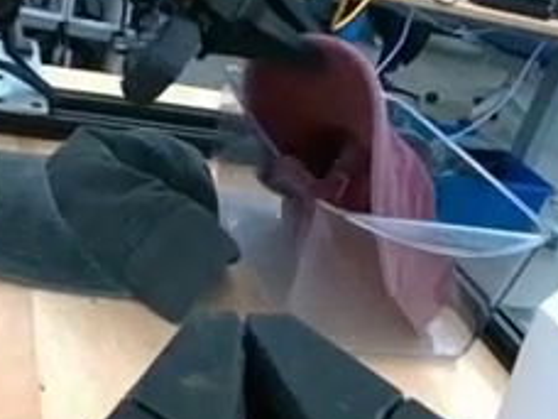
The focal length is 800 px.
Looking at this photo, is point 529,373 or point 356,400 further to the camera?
point 529,373

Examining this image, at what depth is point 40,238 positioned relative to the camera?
456 mm

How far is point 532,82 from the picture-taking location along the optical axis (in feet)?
11.045

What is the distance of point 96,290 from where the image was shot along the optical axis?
1.507 ft

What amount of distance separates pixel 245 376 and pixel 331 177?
392mm

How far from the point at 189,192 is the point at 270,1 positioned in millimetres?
131

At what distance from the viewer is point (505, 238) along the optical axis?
458 millimetres

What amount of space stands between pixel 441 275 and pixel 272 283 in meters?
0.103

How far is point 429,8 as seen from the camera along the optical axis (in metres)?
2.359

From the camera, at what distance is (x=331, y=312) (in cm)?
47.5

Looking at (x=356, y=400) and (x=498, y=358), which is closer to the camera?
(x=356, y=400)

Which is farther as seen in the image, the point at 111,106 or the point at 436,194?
the point at 111,106

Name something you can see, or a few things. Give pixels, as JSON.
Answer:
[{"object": "clear bin", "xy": [431, 268]}]

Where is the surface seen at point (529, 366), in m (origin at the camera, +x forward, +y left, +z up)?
(0.323, -0.094, -0.060)

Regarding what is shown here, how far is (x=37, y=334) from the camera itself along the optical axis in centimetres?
41.2

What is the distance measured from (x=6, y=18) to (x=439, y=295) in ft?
1.262

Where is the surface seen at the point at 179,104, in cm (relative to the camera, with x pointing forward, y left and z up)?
(73.8, 9.5, 9.8)

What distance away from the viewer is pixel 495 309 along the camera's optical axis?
53.9 cm
